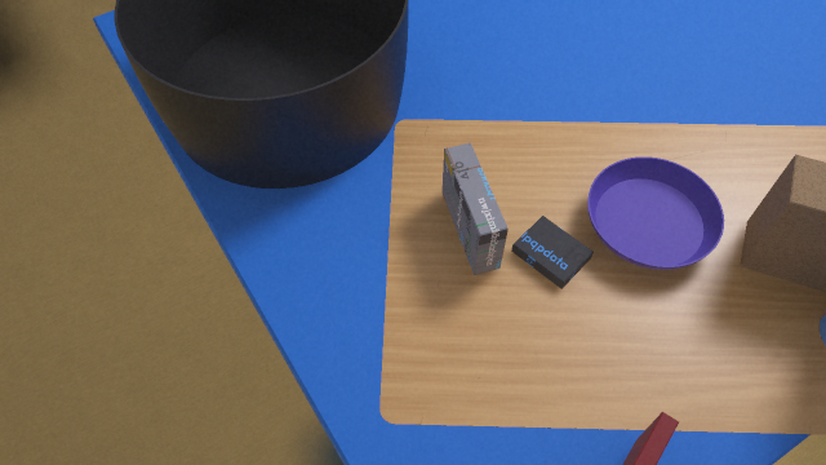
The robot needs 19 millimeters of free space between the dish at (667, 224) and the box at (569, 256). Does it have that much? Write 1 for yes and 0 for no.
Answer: 0
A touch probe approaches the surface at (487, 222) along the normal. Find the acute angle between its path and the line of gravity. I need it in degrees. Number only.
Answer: 0
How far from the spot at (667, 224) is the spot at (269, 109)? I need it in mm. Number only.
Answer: 327
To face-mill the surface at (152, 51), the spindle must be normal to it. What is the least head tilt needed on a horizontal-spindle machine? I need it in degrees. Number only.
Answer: 5
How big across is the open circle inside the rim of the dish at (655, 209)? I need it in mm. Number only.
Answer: 103
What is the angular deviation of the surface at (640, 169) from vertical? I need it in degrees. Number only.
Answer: 30
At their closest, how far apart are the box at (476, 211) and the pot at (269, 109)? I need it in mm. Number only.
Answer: 67
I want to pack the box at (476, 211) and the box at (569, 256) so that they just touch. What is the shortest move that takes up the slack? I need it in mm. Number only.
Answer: 14
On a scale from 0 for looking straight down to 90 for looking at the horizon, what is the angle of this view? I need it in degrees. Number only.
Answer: 33
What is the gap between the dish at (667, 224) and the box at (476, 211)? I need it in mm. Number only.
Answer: 77
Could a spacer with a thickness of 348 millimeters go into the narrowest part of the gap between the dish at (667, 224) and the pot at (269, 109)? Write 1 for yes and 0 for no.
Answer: 0
